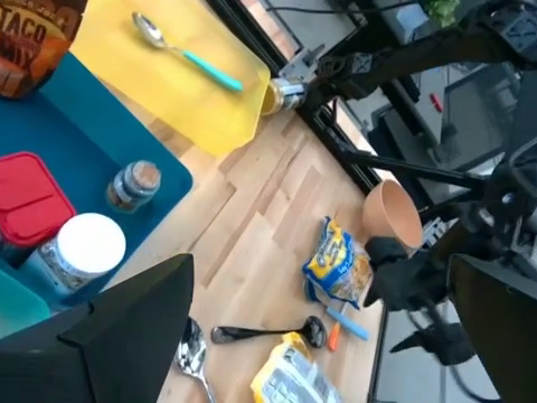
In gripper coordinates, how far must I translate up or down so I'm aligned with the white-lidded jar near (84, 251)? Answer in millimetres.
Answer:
Down: 59 millimetres.
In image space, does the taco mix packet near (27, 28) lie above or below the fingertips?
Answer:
Above.
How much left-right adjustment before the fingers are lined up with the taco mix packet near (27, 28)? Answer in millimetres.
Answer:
Left: 239 millimetres.
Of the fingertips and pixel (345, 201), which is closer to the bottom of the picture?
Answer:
The fingertips.
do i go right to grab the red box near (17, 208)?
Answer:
No.
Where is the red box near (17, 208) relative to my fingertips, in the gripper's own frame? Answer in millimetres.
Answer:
Left: 203 millimetres, down: 33 millimetres and forward: 139 millimetres.
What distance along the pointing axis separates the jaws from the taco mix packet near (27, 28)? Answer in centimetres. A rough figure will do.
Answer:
25 centimetres.
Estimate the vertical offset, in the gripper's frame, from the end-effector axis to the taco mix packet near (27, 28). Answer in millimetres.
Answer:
Up: 93 millimetres.
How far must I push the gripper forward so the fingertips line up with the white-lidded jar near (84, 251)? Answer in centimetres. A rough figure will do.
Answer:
13 centimetres.
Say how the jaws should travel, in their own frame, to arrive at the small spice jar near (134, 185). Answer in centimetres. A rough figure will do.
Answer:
Left: 17 centimetres, down: 5 centimetres and forward: 25 centimetres.
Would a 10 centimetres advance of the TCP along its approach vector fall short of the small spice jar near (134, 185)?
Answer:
Yes.
